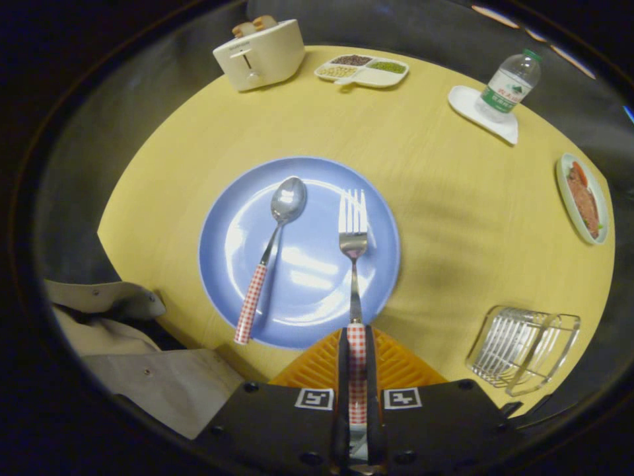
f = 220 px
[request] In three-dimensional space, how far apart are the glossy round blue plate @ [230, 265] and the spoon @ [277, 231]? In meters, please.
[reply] approximately 0.071 m
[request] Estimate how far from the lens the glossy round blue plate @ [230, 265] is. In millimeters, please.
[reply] approximately 234 mm
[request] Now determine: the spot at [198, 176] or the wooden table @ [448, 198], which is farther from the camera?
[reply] the spot at [198, 176]
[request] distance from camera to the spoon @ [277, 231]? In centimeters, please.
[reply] approximately 23.1 cm
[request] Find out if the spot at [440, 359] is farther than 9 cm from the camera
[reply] yes
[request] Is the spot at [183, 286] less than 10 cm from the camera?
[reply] no
